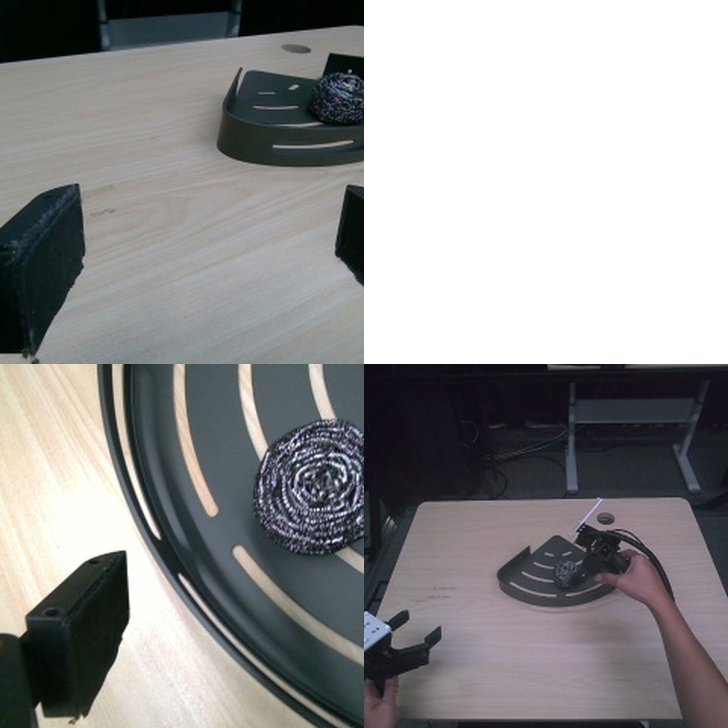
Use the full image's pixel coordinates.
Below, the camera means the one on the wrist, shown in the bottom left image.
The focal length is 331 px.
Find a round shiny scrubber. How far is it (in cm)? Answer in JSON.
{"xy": [320, 484], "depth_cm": 14.1}
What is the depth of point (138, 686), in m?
0.185
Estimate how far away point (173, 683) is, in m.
0.181
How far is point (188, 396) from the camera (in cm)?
19.8
